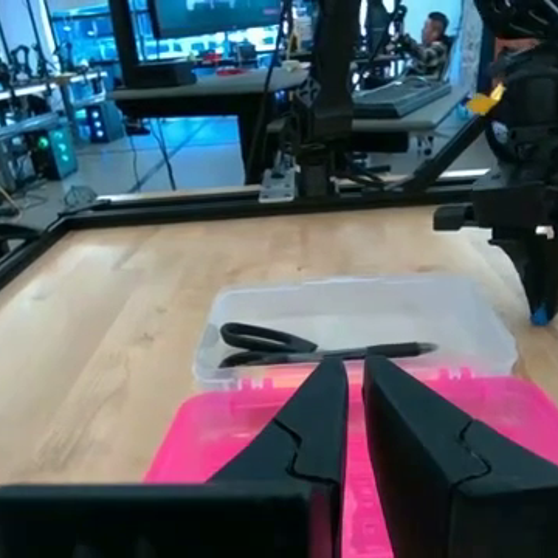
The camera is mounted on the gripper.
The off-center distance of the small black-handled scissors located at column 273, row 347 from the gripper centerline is 3.4 cm to the left.
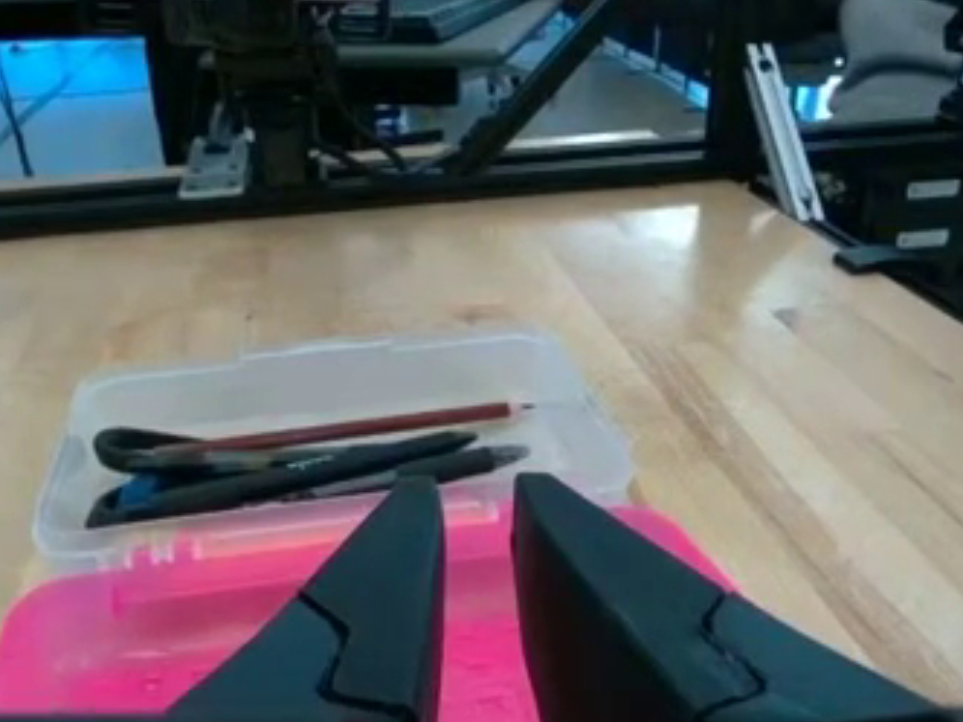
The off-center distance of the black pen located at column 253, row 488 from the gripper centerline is 6.2 cm to the left.
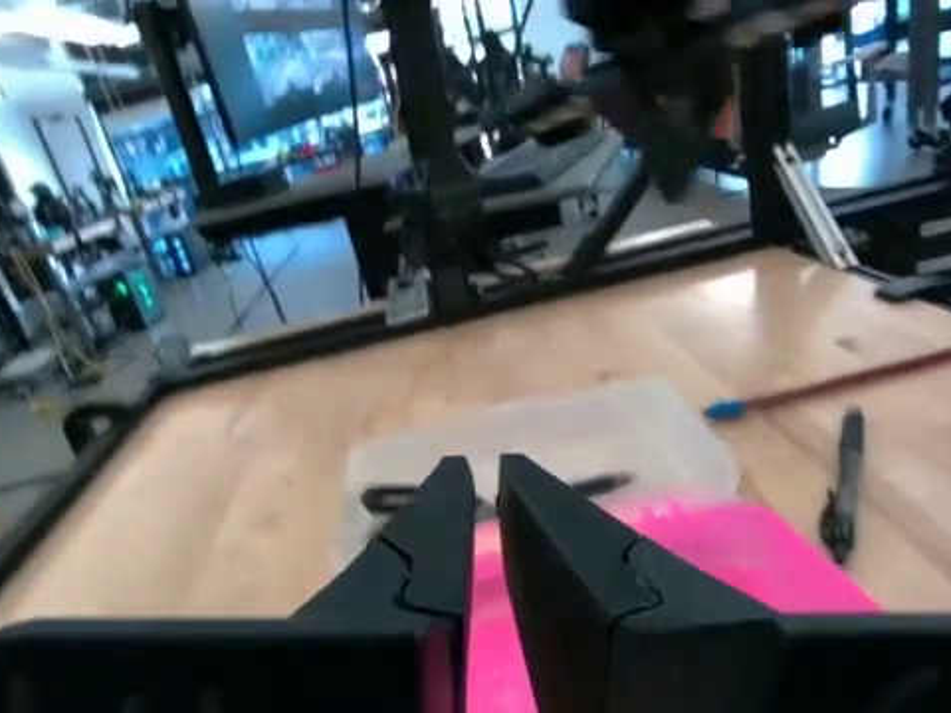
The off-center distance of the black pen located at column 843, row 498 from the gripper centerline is 20.7 cm to the right.
